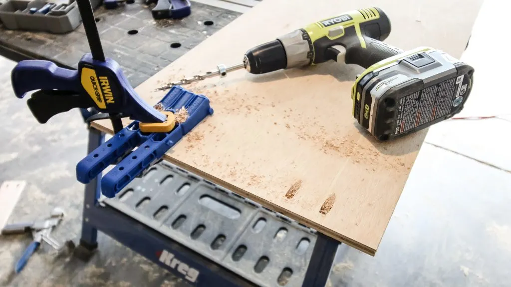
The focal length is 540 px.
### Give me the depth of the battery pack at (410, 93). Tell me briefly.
Somewhere near 50.7 cm.

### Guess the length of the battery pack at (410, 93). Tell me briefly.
It's 12.1 cm long.

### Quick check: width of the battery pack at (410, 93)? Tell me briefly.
Looks like 7.3 cm.

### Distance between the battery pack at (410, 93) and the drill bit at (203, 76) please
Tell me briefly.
Roughly 23.3 cm in a straight line.

